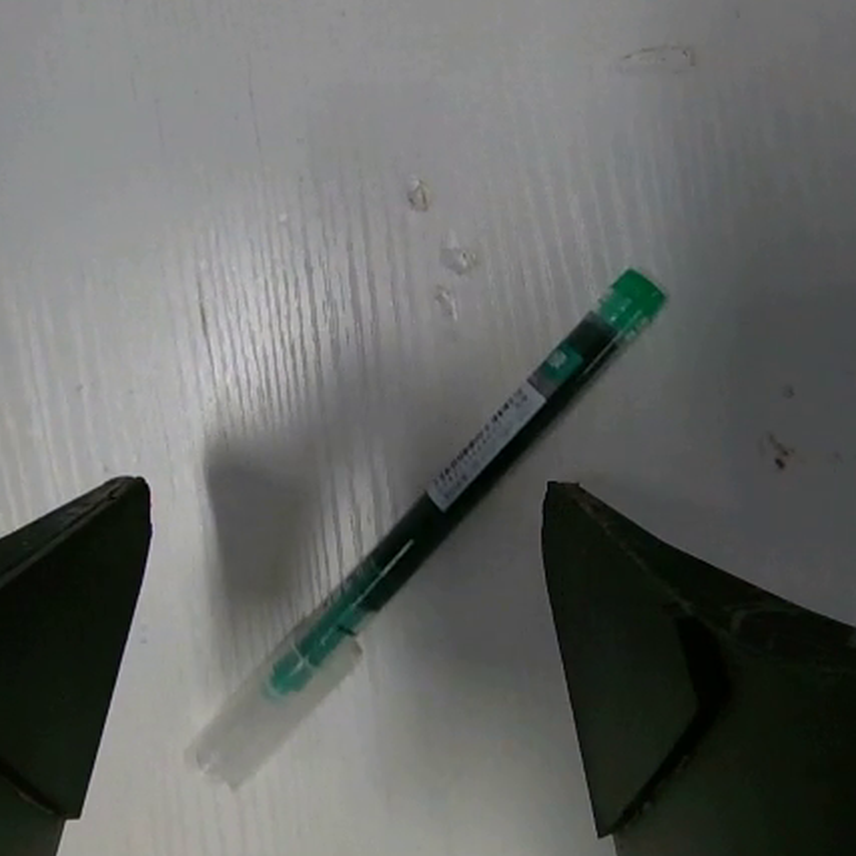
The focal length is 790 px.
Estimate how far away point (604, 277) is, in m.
0.154
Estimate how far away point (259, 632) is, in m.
0.176
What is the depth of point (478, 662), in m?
0.168
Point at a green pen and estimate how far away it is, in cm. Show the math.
Pixel: (319, 652)
Edges: (209, 773), (656, 288)
Apparent span = sqrt((656 - 209)^2 + (773 - 288)^2) = 660 px
Real span: about 14.6 cm
Distance = focal length * real span / apparent span = 790 * 14.6 / 660 = 17.5 cm
